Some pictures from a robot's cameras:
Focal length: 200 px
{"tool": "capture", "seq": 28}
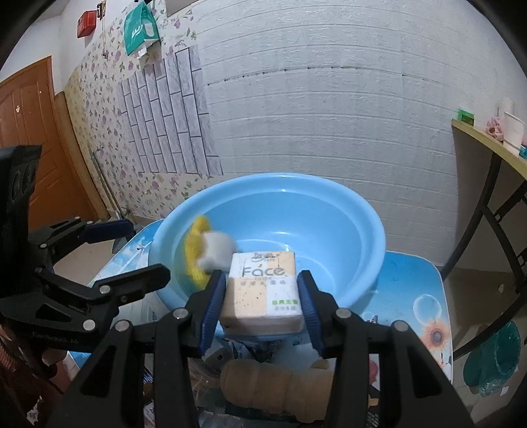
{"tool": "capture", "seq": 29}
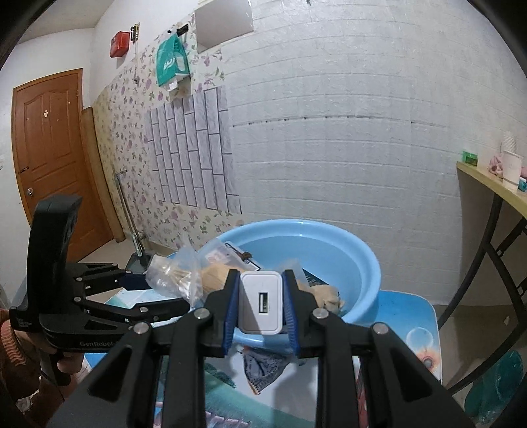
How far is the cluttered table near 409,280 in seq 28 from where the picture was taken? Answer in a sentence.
The depth is 0.221 m.
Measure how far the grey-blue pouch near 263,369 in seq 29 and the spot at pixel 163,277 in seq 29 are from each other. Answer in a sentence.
It's about 0.150 m.
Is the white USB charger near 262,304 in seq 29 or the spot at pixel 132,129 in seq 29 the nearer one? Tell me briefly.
Looks like the white USB charger near 262,304 in seq 29.
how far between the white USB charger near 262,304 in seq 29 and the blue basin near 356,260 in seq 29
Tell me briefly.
roughly 0.216 m
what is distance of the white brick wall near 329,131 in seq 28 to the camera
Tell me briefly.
Roughly 0.588 m from the viewpoint.
